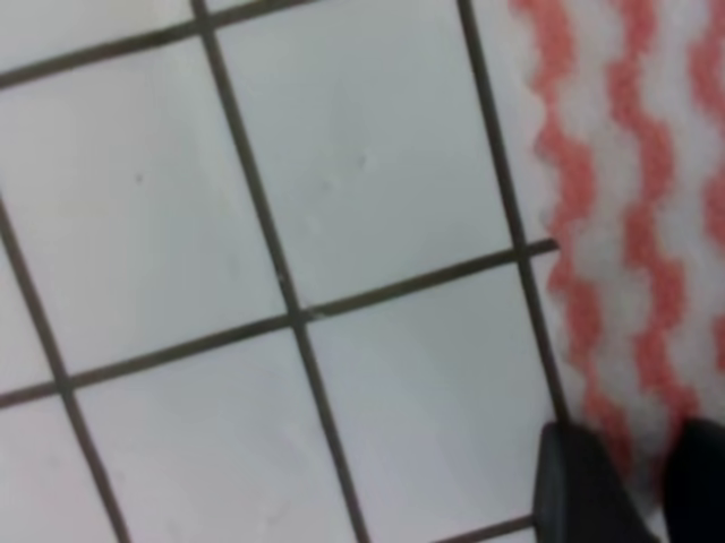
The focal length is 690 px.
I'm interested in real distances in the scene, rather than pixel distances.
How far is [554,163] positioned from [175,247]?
73 mm

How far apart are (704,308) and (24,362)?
0.114m

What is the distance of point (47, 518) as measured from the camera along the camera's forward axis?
0.120 m

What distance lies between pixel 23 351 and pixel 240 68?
0.206ft

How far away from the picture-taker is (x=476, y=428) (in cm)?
12.1

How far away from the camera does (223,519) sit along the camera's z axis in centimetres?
12.2

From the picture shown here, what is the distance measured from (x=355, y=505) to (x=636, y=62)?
87 mm

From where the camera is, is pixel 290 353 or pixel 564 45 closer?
pixel 564 45

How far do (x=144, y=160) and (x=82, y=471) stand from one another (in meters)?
0.058

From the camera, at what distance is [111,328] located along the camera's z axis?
0.419ft

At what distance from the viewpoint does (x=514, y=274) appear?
0.116m

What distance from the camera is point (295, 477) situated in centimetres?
12.1

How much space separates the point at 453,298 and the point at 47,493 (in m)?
0.077

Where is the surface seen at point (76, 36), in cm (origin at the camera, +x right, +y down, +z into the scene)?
(-4.2, -3.9, 10.6)

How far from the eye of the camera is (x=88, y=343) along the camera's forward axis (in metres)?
0.120

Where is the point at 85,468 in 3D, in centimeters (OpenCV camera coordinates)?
(-4.5, 3.0, 11.9)

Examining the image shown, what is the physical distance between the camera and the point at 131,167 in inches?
5.22

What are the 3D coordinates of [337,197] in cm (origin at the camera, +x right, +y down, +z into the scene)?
(-0.3, -1.8, 13.4)

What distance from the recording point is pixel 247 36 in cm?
11.7
